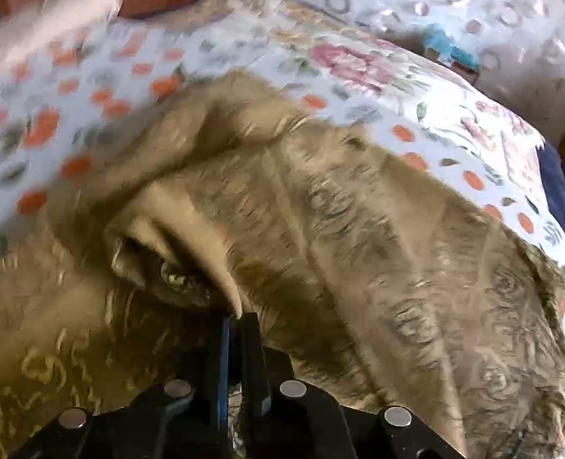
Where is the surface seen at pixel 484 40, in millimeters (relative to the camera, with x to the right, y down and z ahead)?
(926, -825, 1137)

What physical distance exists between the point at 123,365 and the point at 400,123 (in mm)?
315

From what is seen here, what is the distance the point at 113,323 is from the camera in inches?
5.10

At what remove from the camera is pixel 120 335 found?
0.420 ft

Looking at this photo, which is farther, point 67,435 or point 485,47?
point 485,47

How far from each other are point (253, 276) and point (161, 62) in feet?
0.96

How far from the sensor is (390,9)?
129.0 cm

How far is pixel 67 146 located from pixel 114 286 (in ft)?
0.52

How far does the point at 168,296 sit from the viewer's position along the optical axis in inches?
5.19

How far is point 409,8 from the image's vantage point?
1.24 m

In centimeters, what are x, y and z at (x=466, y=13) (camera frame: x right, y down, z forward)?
(85.4, -94.0, 111.6)

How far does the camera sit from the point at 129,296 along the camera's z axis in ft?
0.45

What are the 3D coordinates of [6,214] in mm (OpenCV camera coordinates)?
(-189, -12, 178)

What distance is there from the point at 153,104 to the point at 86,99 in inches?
2.70

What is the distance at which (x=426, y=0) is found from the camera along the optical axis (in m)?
1.18

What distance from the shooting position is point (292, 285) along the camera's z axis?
142mm

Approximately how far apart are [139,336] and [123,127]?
187mm

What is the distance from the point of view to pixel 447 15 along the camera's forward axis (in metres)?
1.17

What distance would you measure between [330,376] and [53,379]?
0.387 ft
